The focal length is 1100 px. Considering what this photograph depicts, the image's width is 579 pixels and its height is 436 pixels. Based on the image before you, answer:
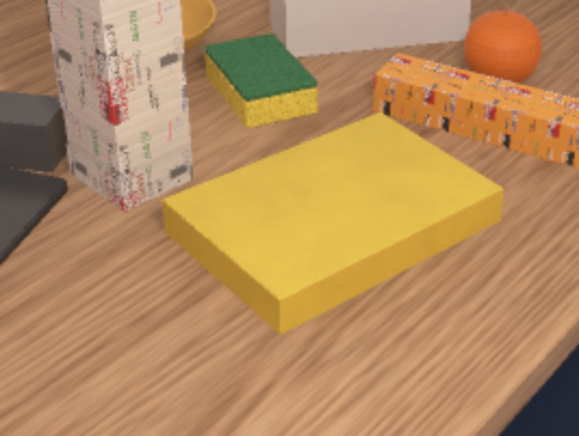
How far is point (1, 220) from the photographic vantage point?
2.639 ft

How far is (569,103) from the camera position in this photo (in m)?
0.873

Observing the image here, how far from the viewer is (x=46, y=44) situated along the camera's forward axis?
41.14 inches

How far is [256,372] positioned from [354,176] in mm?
184

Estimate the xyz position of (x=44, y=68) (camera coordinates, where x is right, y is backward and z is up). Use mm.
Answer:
(-217, -1007, 134)

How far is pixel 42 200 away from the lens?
82.3 centimetres

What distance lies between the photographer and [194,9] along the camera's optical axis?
3.454 feet

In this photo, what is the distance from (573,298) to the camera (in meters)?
0.732

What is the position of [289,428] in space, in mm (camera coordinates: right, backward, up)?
(1, -645, -121)

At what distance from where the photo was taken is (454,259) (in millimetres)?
770

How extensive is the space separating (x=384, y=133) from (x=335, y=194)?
92 millimetres

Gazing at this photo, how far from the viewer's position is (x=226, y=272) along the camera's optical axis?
29.16 inches

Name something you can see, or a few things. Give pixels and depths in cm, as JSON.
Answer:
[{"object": "box", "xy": [330, 218], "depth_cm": 76.1}]
